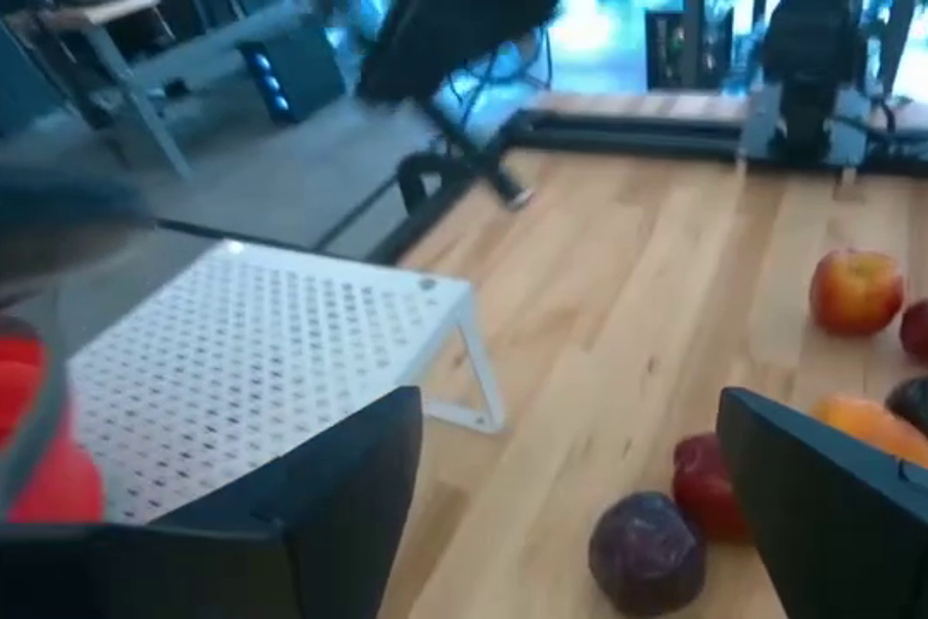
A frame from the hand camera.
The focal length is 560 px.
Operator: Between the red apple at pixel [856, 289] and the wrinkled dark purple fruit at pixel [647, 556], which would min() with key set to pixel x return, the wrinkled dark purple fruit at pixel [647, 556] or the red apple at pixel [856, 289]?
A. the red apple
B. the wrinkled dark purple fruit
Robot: B.
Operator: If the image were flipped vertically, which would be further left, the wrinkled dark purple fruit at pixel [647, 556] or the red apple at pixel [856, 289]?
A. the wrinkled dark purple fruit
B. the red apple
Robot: A.
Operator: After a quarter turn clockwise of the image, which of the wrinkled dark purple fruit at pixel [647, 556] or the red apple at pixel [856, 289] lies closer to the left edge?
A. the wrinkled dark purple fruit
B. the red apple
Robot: A.
